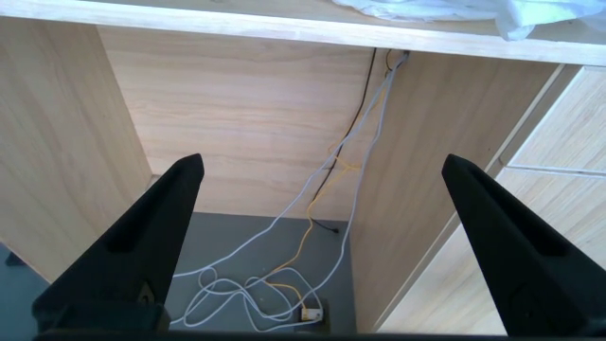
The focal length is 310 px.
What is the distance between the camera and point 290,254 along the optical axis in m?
1.170

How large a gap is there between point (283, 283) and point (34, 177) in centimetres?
75.9

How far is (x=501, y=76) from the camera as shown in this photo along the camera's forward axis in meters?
0.391

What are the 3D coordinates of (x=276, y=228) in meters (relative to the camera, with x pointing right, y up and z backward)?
(-0.108, -0.196, -1.235)

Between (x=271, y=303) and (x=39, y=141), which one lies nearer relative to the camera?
(x=39, y=141)

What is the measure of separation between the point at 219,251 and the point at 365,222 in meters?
0.545

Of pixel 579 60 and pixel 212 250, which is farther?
pixel 212 250

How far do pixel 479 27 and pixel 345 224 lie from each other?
3.419ft

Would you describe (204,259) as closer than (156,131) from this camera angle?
No

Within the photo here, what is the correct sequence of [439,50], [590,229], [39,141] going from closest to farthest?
[439,50]
[590,229]
[39,141]

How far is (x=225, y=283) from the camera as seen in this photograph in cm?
109.5

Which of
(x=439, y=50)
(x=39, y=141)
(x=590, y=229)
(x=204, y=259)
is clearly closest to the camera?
(x=439, y=50)

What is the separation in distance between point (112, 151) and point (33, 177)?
0.256 metres

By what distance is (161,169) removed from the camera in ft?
3.670

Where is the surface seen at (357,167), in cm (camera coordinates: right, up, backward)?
(17.5, 3.7, -105.3)

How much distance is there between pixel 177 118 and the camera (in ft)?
3.103

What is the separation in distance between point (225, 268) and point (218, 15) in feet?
3.328

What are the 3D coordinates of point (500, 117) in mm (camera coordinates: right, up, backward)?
(235, 73, -381)

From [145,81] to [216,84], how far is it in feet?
0.640

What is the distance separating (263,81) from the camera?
851 mm

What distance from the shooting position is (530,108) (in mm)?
333

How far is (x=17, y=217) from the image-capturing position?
1.979 feet

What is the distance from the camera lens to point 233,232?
47.91 inches
